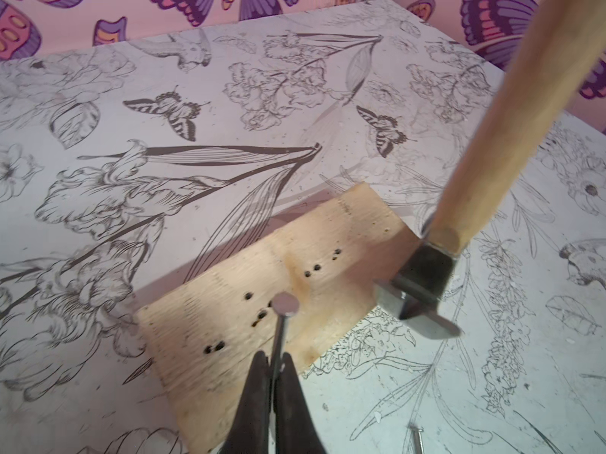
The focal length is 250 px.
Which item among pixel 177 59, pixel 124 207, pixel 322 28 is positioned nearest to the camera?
pixel 124 207

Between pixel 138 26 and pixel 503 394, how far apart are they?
0.578 meters

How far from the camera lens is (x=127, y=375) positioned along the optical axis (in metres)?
0.154

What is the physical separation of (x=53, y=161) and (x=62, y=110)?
0.070m

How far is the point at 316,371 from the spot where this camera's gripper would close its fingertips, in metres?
0.105

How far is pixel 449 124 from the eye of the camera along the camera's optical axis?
39.2 cm

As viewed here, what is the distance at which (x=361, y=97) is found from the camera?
0.378 m

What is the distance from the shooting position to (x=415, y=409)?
0.193m

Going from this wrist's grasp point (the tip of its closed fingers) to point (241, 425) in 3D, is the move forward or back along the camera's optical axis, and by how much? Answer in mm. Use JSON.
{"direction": "back", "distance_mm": 33}

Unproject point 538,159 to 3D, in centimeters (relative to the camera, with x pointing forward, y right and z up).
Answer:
(39.6, 32.4, 8.9)

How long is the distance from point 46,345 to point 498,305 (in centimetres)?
35.8

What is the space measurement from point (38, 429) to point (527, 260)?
0.419 meters

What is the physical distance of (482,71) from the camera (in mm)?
508

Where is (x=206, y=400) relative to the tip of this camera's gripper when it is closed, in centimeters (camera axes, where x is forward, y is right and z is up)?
(3.3, -3.9, -3.5)

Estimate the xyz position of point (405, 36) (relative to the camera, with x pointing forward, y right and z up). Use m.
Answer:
(0.519, 0.196, 0.349)

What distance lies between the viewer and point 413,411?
0.628ft

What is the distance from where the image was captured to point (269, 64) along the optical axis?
1.202ft

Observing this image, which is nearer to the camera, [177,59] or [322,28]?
[177,59]

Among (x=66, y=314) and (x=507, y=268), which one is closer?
(x=66, y=314)

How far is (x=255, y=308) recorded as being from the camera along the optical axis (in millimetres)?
158

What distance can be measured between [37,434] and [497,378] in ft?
1.030

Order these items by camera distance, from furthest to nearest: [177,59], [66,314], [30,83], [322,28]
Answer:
[322,28] → [177,59] → [30,83] → [66,314]

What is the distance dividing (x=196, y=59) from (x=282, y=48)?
0.138 metres

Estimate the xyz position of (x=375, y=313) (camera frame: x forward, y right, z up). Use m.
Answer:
(0.221, 0.058, -0.067)

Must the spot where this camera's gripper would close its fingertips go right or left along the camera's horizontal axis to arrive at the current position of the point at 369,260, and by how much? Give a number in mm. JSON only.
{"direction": "right", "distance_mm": 59}

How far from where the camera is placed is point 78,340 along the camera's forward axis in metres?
0.155

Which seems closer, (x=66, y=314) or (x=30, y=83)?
(x=66, y=314)
